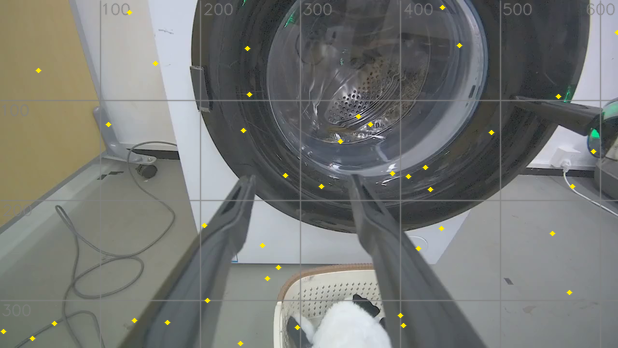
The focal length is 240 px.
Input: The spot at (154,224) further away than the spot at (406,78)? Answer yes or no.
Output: Yes.
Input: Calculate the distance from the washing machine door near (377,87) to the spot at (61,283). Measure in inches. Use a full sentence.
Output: A straight line from the washing machine door near (377,87) to the spot at (61,283) would be 33.9 in long.
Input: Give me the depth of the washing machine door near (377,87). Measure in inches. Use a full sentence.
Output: The z-distance from the camera to the washing machine door near (377,87) is 16.8 in.
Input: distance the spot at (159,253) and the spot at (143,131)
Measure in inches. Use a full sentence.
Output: The distance from the spot at (159,253) to the spot at (143,131) is 22.3 in.
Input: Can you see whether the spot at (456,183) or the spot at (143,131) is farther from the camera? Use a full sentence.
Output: Out of the spot at (456,183) and the spot at (143,131), the one further from the camera is the spot at (143,131).
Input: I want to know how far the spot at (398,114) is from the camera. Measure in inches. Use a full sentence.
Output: The scene depth at the spot at (398,114) is 17.7 in.
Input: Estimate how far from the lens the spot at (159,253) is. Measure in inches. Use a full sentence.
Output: As far as I can tell, the spot at (159,253) is 25.5 in from the camera.
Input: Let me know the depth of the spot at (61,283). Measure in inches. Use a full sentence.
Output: Along the camera's viewing axis, the spot at (61,283) is 21.6 in out.
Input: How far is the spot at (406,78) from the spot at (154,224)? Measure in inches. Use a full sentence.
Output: The straight-line distance between the spot at (406,78) and the spot at (154,224) is 31.3 in.
